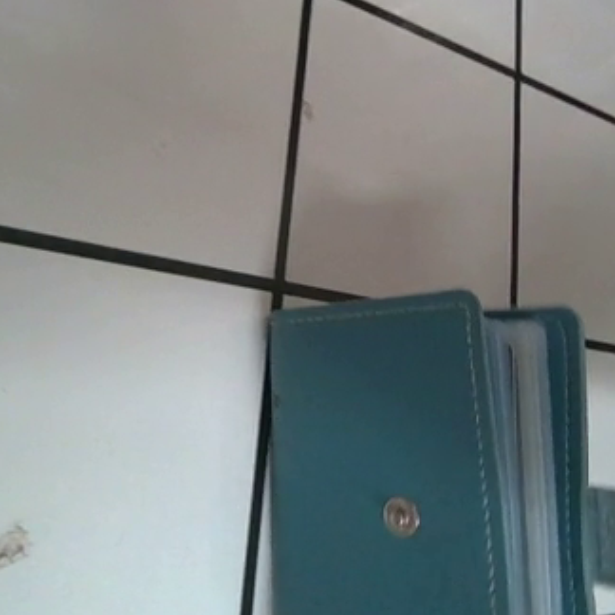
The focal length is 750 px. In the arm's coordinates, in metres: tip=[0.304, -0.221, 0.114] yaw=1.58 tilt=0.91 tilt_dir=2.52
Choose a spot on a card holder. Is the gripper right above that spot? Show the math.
Card holder: at (429, 465)
Spot straight below the gripper: (65, 436)
Error right in the picture ≈ 0.070 m
Error up in the picture ≈ -0.007 m
Picture right, in the arm's axes = (cos(yaw), sin(yaw)) = (cos(1.58), sin(1.58)) = (-0.009, 1.000)
Picture up, in the arm's axes = (-sin(yaw), cos(yaw)) = (-1.000, -0.009)
Move = error right × picture right + error up × picture up = 0.070 × (-0.009, 1.000) + (-0.007) × (-1.000, -0.009) = (0.006, 0.070) m
New position = tip + move = (0.304, -0.221) + (0.006, 0.070) = (0.310, -0.151) m
Distance to move = √(0.006² + 0.070²) = 0.070 m
Lined up (within 0.02 m)? 0.070 ≥ 0.02, so no
